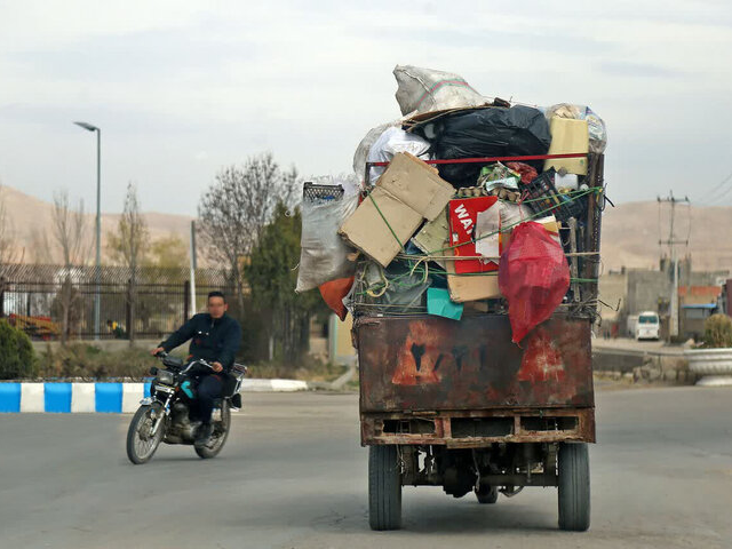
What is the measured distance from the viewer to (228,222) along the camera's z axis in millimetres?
47703

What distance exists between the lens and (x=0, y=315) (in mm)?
36652

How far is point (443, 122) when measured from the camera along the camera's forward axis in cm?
917

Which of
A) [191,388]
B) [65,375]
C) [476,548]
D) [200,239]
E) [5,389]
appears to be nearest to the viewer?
[476,548]

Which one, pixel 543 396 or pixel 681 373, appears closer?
pixel 543 396

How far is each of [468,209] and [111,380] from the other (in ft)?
60.5

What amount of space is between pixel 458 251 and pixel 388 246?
49cm

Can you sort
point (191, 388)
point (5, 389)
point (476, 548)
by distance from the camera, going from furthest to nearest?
point (5, 389) → point (191, 388) → point (476, 548)

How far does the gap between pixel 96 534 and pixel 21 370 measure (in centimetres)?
1800

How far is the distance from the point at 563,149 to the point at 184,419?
6.80 metres

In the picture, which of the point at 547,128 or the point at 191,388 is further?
the point at 191,388

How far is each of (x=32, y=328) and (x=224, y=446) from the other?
24475 mm

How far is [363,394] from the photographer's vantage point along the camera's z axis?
27.9 ft

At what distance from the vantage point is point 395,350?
8.53 m

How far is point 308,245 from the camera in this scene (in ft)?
30.4

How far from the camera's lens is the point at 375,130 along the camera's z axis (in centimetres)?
949

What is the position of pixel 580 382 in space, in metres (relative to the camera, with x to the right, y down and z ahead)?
(1.45, 0.73, 8.40)

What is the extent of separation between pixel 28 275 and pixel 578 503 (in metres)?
34.4

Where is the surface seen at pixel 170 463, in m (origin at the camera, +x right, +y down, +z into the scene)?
(-2.22, 2.15, 14.12)

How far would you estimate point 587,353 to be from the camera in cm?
841

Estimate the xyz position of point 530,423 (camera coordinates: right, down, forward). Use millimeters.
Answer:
(1134, 1031, 8612)

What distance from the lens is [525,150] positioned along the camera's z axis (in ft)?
29.2

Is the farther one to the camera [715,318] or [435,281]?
[715,318]
